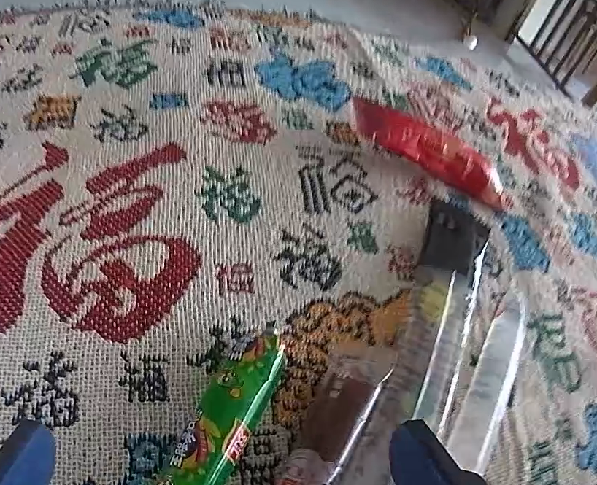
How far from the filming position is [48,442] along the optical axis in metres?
0.087

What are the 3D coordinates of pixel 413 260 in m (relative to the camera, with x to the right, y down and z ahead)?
(0.064, 0.009, 0.246)

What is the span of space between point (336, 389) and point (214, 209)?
4.31 inches

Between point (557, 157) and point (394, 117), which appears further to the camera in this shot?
point (557, 157)

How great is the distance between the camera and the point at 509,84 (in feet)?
1.489

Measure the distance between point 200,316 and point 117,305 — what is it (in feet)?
0.120

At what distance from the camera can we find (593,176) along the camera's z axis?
1.318 feet

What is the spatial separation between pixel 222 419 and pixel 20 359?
8.9 centimetres

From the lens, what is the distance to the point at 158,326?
182 millimetres

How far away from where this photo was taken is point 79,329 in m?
0.171

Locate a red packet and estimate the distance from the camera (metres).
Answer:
(426, 150), 0.269 metres

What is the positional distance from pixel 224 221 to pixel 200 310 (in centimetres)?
5.3

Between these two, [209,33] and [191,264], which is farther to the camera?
[209,33]

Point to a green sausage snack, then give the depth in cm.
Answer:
[214, 442], 14.1 cm

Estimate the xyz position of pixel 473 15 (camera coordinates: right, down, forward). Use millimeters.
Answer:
(990, -1244, 2109)

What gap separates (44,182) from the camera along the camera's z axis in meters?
0.209

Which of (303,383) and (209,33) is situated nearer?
(303,383)

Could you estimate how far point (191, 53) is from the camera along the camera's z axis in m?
0.309

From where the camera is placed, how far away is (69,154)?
22.4 centimetres

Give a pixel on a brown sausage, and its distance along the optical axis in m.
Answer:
(313, 471), 0.152 m
